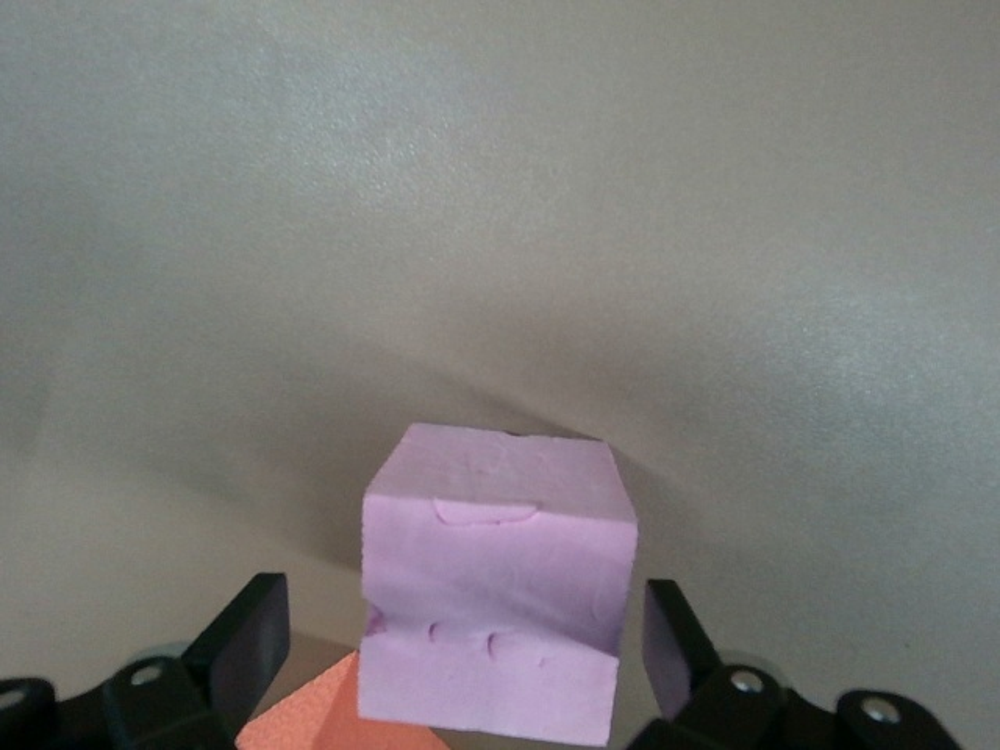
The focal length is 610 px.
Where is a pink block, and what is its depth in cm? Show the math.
Location: (497, 538)
Opposite edges: (363, 567), (625, 596)
Size in the image = √((625 − 363)² + (596 − 567)²) = 264 px
Actual size ≈ 6.1 cm
Distance = focal length × actual size ÷ size in the image = 610 × 6.1 ÷ 264 = 14.1 cm
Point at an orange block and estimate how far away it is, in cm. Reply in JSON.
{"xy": [317, 717], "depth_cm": 18.5}
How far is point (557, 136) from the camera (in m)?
0.17
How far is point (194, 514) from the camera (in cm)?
20.7
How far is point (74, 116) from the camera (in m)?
0.18
